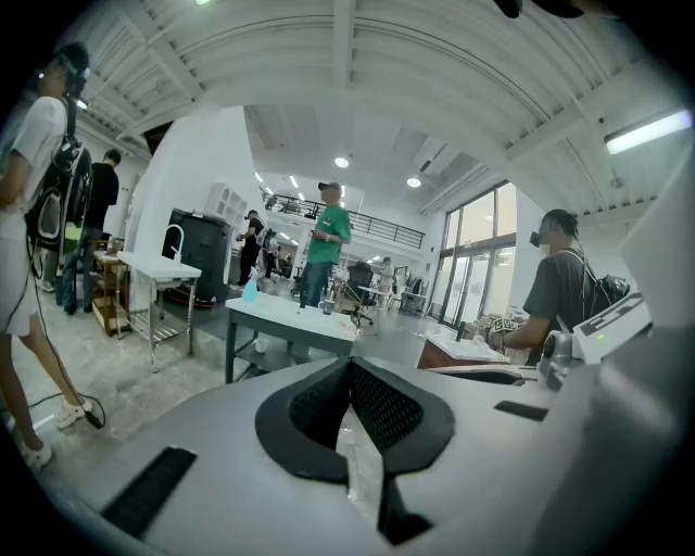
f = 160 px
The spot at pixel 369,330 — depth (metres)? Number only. 2.63
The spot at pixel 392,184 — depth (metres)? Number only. 6.31
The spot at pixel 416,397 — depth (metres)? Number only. 0.06
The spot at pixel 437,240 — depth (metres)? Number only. 6.02
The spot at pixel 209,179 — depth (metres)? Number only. 2.12
